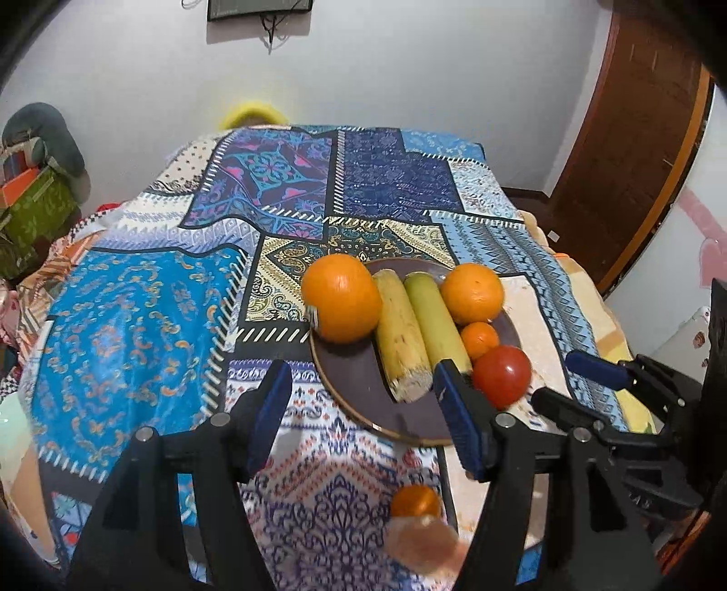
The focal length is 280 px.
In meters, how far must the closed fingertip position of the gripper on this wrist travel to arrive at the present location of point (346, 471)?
0.10

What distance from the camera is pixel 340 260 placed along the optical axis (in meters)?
0.20

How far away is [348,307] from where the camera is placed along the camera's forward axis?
188 millimetres

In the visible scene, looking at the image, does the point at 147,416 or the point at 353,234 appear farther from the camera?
the point at 353,234

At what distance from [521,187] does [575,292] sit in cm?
185.8

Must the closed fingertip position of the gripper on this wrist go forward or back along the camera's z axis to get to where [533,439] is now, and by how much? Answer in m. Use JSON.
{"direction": "back", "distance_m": 0.068}

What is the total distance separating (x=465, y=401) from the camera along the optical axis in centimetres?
8.5

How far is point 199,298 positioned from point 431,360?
0.21 m

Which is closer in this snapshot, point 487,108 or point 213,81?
point 213,81

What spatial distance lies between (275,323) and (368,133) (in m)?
0.44

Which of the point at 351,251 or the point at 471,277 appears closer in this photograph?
the point at 471,277

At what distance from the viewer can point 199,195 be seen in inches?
12.50

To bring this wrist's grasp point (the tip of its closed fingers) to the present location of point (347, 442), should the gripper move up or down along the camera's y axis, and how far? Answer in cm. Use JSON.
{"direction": "down", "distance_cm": 7.3}

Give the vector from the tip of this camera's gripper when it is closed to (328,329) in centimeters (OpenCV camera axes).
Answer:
(-2.5, -0.9, 6.4)

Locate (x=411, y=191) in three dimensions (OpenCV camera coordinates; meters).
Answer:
(0.074, -0.159, 0.415)

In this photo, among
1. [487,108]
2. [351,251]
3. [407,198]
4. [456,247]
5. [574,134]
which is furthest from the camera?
[574,134]

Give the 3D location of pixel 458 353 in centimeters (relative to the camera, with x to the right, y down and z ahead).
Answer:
(7.2, 4.7, 20.3)

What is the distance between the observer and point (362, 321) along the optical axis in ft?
0.64

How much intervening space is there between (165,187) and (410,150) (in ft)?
1.40

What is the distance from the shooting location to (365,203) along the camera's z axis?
39.3cm

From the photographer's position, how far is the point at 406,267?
0.30 m

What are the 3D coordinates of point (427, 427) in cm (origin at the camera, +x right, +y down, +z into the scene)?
(4.5, 9.6, 18.0)

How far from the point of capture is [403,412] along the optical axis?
19.1 centimetres

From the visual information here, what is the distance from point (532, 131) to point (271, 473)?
6.708 ft

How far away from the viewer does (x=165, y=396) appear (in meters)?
0.17

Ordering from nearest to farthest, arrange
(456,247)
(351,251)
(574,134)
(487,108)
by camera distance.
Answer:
(351,251), (456,247), (487,108), (574,134)

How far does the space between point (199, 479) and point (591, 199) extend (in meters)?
2.21
